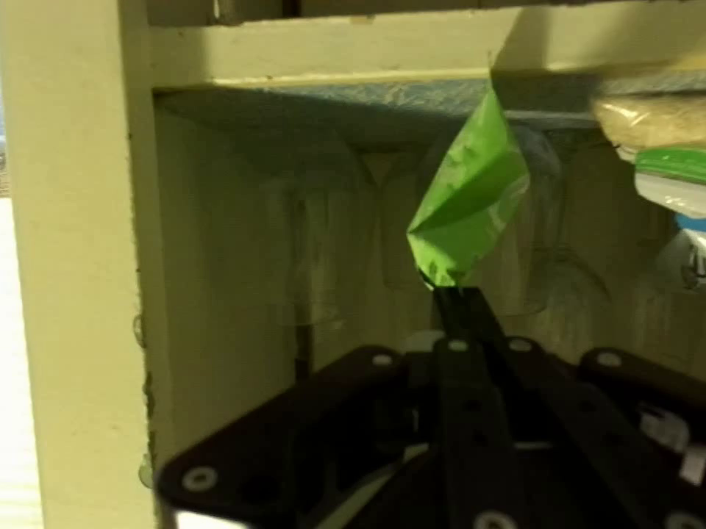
the green cloth at (471,198) observed depth (centimeters)	16
nearer of point (565,133) and point (145,430)	point (145,430)
point (43,295) depth (centimeters)	20
point (348,30) depth (centimeters)	19
point (134,314) camera distance (centimeters)	19
point (455,84) z distance from camera (centimeters)	20
estimated depth of point (531,232) (centimeters)	32
